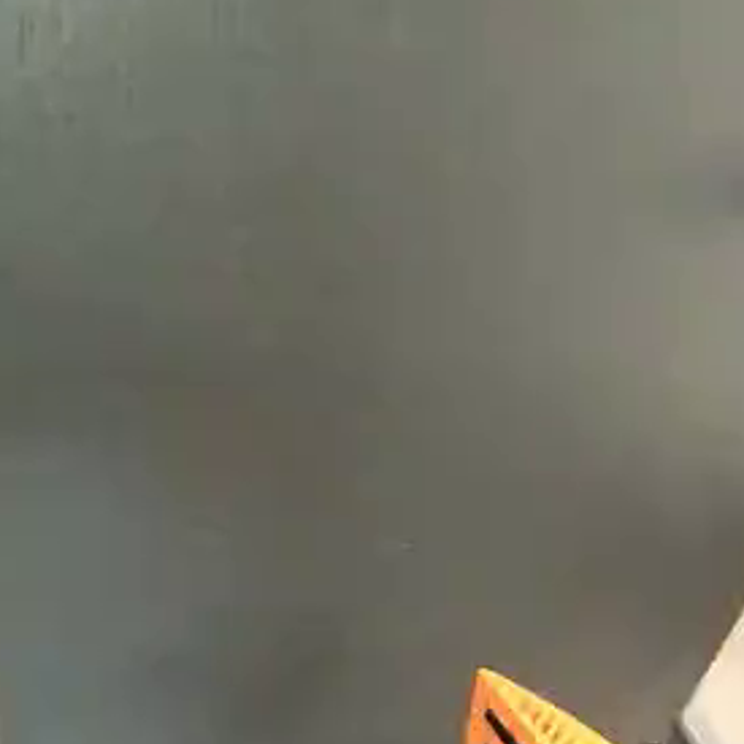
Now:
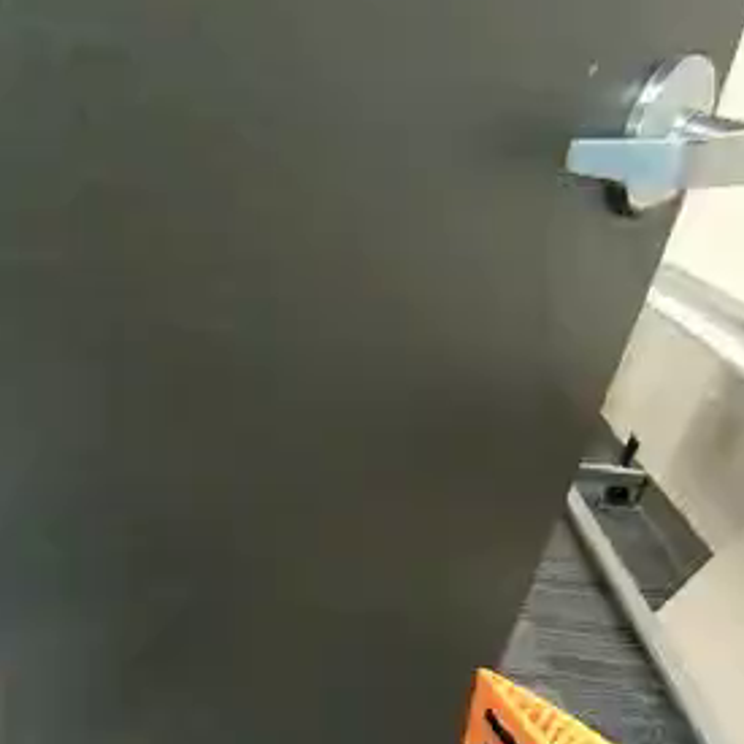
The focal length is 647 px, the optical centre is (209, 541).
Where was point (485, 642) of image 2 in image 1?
hidden
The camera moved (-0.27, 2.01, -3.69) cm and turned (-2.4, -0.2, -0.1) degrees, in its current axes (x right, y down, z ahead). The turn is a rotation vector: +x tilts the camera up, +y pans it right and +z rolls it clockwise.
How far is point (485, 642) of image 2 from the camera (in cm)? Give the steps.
In image 1: hidden, so can't triangulate
Estimated depth ≈ 66.8 cm
